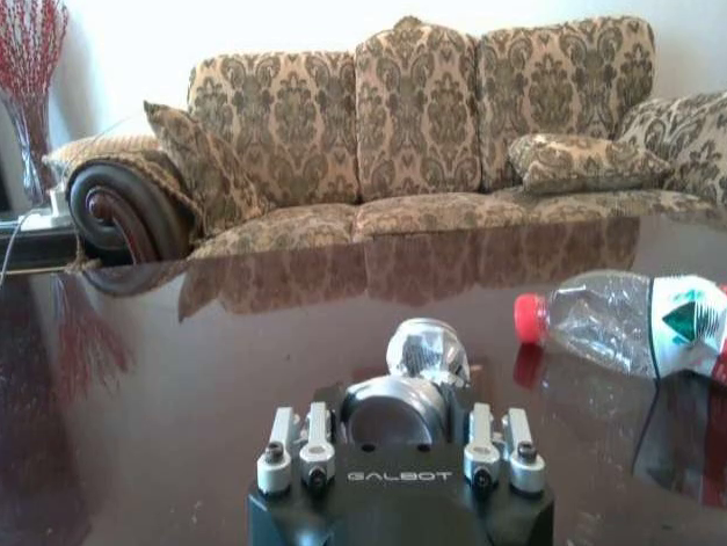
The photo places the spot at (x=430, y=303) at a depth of 0.44 m.
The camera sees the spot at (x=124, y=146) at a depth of 1.57 m.
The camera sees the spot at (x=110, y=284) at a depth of 0.61 m.
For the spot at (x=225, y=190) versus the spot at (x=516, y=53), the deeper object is the spot at (x=516, y=53).
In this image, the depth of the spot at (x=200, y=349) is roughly 0.38 m.
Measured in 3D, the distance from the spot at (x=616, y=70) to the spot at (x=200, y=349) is 1.83 m.
